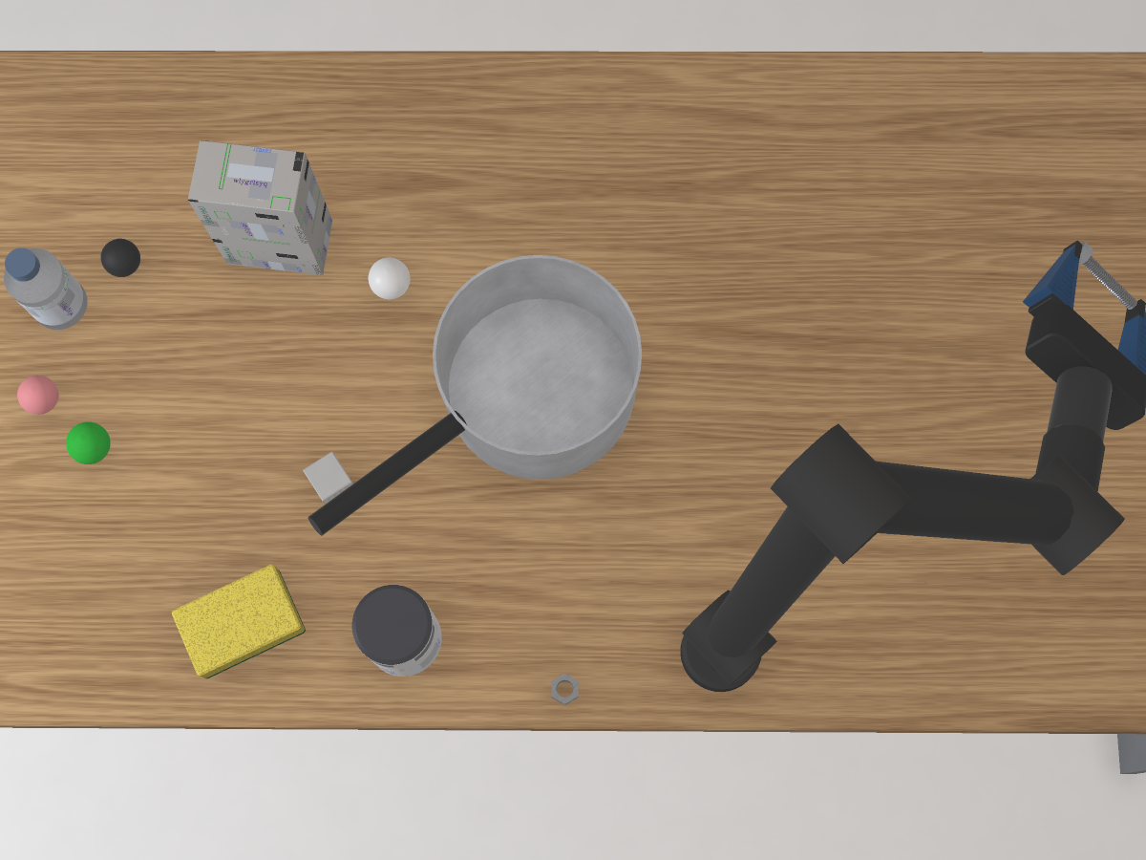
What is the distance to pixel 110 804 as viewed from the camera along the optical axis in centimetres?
217.0

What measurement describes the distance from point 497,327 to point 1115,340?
25.06 inches

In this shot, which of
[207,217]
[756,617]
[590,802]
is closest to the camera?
[756,617]

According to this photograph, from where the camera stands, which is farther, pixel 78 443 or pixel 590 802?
pixel 590 802

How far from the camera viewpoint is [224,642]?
156.2 centimetres

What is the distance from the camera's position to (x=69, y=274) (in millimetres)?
1631

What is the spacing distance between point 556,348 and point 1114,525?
0.686 m

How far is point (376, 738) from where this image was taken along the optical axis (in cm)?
218.9

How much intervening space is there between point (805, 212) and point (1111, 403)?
0.530 m

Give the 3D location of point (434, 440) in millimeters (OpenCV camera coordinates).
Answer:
(-130, 10, 1520)

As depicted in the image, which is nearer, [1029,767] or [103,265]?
[103,265]

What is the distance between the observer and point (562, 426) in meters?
1.642

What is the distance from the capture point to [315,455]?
1.641m

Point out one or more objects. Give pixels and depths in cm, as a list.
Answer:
- sponge [238, 621]: 156.7 cm
- ball [37, 395]: 162.0 cm

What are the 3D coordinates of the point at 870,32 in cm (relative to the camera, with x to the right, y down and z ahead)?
(45.0, -60.0, 244.7)

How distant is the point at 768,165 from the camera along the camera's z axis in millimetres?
1716

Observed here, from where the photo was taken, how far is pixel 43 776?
218.0 cm

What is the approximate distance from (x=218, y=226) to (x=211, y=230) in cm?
1.6
